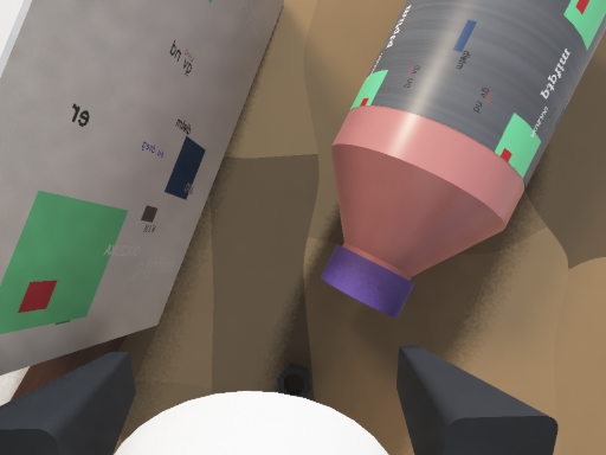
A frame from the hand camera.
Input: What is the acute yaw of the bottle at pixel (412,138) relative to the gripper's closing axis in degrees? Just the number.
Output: 62
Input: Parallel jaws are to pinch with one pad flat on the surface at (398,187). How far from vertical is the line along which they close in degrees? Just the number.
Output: 37
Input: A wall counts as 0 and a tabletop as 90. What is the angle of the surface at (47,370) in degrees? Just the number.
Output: 90
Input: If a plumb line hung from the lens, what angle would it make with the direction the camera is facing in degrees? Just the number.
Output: 8
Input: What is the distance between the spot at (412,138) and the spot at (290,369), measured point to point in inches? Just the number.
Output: 4
